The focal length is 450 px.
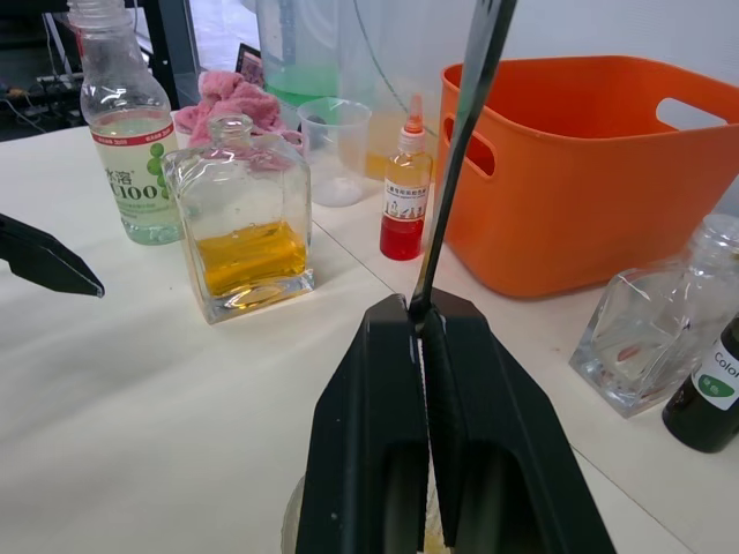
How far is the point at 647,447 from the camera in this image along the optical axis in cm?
28.6

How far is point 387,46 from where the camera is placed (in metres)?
0.49

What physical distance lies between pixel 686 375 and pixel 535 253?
12.8 cm

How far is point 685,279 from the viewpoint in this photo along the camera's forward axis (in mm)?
264

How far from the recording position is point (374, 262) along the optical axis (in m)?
0.42

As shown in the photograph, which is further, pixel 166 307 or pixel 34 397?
pixel 166 307

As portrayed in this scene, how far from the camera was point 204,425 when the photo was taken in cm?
27.6

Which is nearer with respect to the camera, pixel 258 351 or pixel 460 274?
pixel 258 351

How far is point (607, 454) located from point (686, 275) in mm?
120

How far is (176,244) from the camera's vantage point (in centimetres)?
41.8

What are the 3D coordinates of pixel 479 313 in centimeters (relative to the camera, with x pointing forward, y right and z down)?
(7.8, 1.9, 0.7)

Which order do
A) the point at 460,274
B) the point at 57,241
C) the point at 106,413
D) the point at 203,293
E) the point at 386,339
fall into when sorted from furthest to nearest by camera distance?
the point at 460,274 → the point at 203,293 → the point at 106,413 → the point at 57,241 → the point at 386,339

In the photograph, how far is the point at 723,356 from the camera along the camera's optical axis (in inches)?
9.86

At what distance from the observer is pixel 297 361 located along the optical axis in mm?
322

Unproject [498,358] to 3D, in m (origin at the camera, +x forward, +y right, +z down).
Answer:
(0.069, 0.020, 0.013)

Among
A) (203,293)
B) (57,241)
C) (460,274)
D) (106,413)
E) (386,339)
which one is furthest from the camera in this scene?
(460,274)

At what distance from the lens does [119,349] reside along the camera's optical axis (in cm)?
31.6

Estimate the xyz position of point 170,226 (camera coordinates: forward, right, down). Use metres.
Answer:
(0.413, -0.183, -0.043)

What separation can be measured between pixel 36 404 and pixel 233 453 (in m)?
0.13

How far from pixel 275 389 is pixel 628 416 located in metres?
0.24

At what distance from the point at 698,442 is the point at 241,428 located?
28.6 centimetres

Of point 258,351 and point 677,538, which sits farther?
point 258,351

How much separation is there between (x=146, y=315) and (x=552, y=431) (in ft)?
1.13
